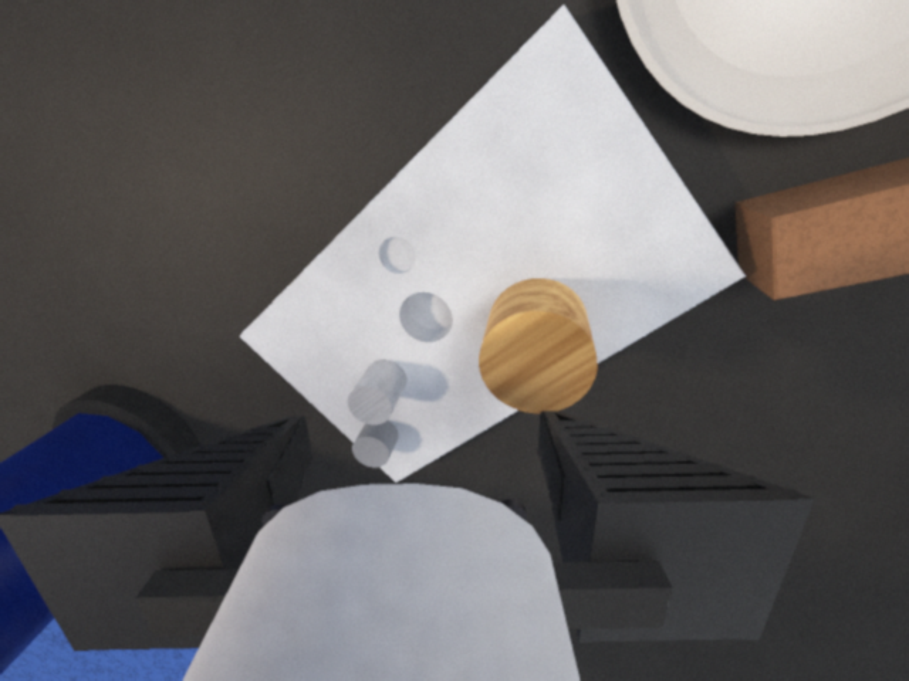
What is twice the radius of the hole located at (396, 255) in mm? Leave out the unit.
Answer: 15
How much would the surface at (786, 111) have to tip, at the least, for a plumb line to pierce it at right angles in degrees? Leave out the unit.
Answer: 30
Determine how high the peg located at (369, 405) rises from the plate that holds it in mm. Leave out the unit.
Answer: 23
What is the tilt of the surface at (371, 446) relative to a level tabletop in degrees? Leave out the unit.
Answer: 1
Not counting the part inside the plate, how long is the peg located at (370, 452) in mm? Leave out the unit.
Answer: 15
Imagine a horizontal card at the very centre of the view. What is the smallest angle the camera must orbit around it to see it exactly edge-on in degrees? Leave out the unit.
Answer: 62
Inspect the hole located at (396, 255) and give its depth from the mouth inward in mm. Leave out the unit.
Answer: 3
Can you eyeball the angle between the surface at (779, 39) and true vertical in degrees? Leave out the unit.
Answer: 90
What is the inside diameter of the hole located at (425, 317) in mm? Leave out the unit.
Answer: 23
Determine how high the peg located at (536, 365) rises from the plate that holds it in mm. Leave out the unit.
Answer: 33
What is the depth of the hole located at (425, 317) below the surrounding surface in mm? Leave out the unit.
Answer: 14
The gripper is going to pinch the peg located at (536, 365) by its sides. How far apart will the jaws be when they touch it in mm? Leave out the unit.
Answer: 39
